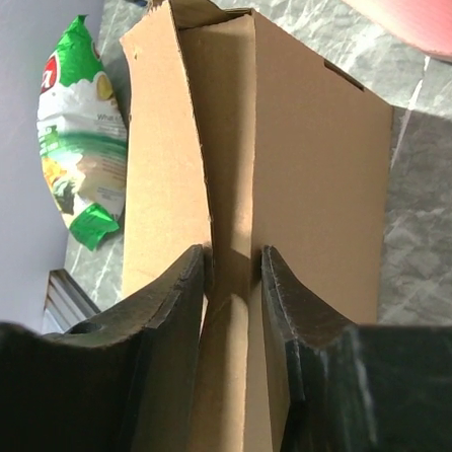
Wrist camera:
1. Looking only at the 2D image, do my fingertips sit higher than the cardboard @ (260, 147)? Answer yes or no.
no
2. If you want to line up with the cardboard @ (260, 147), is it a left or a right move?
right
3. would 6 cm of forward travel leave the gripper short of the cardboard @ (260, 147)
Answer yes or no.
no
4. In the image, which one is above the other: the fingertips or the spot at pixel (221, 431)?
the fingertips
